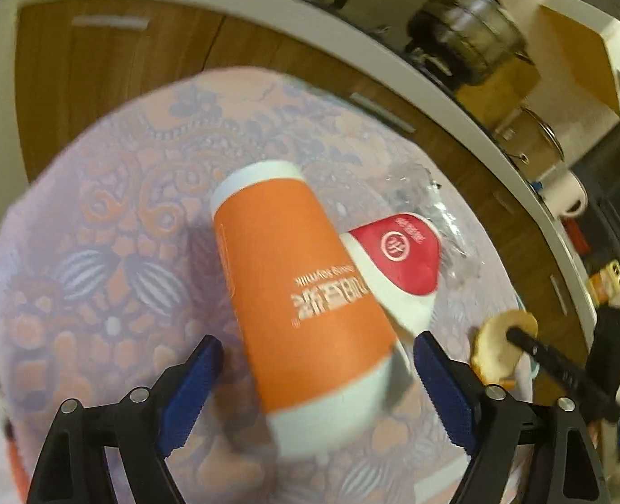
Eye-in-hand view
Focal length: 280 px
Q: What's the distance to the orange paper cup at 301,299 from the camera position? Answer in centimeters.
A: approx. 9.8 cm
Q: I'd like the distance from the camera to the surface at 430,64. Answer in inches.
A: approx. 23.0 in
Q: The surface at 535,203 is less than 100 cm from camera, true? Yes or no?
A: yes
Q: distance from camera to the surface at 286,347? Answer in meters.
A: approx. 0.092 m
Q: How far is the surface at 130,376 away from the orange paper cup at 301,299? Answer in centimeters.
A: approx. 8.3 cm
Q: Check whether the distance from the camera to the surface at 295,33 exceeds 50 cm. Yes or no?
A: no
